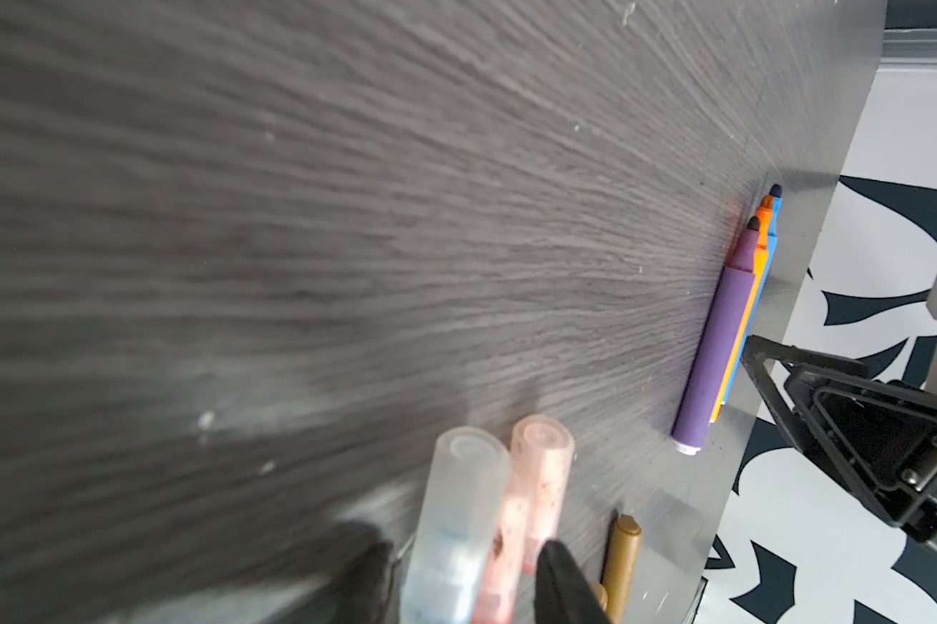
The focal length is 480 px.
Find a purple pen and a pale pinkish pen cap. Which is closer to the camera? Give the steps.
Purple pen: pixel (739, 271), depth ≈ 24.3 cm
Pale pinkish pen cap: pixel (543, 441), depth ≈ 11.8 cm
Compare the depths: 11.8 < 24.3
Answer: pale pinkish pen cap
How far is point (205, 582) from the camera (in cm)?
6.7
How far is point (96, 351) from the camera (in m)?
0.05
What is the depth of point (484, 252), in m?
0.09
